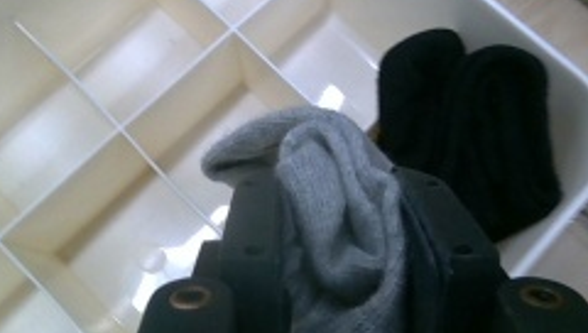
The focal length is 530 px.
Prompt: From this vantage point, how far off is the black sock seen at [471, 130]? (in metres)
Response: Roughly 0.179 m

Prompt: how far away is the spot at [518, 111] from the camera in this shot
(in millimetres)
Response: Roughly 179 mm

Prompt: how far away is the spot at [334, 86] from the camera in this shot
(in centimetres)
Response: Roughly 25.0 cm

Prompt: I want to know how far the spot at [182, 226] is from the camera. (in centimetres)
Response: Roughly 23.1 cm

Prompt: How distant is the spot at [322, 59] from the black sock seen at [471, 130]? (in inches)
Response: Roughly 3.8 in

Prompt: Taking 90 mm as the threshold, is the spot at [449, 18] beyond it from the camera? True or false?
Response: True

